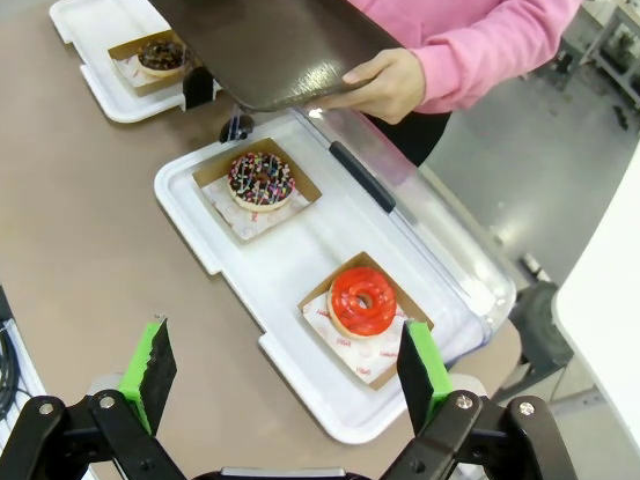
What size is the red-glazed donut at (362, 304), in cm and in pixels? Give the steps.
Real size ≈ 9.0 cm
Edges: (356, 269), (367, 337)
Size in pixels = √((367 − 356)² + (337 − 269)²) = 69 px
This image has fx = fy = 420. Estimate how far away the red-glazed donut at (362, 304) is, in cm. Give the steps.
Distance from the camera = focal length × real size / size in pixels = 420 × 9.0 / 69 = 54.8 cm
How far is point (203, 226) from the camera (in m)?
0.564
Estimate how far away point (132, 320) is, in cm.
49.1
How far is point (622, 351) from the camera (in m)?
0.597
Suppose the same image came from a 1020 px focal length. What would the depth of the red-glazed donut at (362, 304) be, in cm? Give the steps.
Distance from the camera = focal length × real size / size in pixels = 1020 × 9.0 / 69 = 133.0 cm
